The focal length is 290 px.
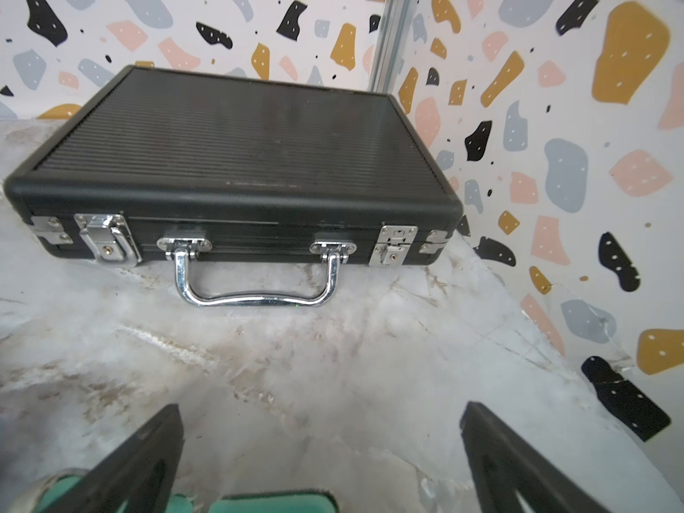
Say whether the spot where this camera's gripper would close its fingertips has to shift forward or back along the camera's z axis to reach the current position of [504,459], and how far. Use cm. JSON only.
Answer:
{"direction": "back", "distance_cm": 1.7}

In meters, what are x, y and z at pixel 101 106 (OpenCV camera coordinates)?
(-0.196, -0.114, 0.222)

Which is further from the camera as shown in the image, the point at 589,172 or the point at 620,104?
the point at 589,172

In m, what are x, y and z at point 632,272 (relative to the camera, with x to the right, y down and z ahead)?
(0.219, 0.012, 0.232)

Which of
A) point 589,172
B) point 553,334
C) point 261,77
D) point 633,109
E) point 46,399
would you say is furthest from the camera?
point 261,77

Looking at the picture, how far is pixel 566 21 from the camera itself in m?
0.249

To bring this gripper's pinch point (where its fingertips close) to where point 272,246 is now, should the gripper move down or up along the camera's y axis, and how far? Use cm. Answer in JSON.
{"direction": "up", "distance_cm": 5.7}

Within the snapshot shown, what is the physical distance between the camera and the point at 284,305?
0.683 ft

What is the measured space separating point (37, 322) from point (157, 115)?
16.2cm

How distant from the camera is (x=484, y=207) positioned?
341mm

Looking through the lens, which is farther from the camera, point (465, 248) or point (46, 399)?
point (465, 248)

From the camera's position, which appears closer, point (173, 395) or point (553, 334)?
point (173, 395)

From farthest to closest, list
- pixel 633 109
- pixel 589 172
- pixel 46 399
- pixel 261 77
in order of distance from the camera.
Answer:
pixel 261 77, pixel 589 172, pixel 633 109, pixel 46 399

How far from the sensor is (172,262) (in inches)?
8.44

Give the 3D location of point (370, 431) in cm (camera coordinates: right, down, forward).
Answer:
(1.6, 9.4, 16.7)

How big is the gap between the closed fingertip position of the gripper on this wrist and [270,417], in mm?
83

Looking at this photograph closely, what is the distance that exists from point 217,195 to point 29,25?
0.334m

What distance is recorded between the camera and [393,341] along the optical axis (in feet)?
0.681

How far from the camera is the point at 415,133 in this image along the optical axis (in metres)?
0.288

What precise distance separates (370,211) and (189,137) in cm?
14.9

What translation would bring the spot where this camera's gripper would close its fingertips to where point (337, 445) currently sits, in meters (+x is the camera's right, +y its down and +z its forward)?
(0.002, 0.047, 0.064)

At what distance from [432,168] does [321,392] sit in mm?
185

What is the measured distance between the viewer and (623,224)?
0.234 m

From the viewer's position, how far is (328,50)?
415 mm

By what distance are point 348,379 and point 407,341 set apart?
0.052 meters

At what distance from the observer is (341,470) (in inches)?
6.00

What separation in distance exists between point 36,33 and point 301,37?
0.298 metres
